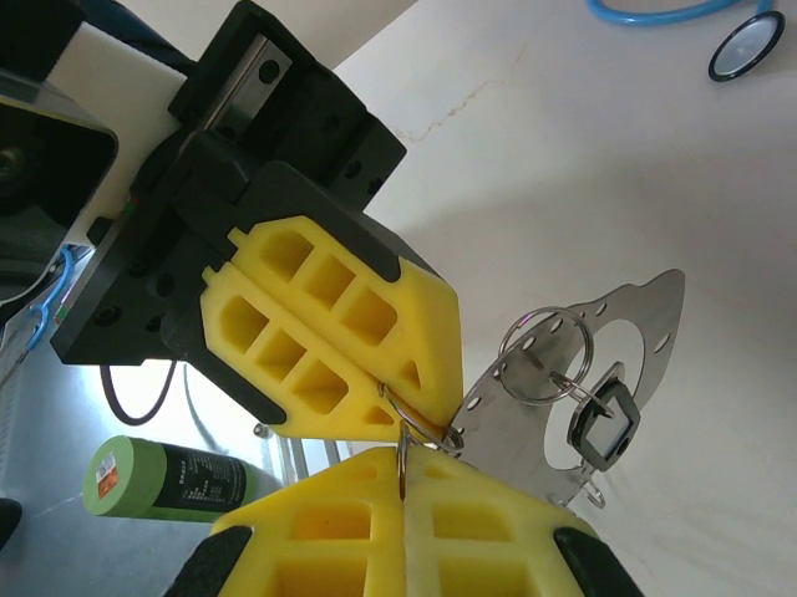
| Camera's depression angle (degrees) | 50 |
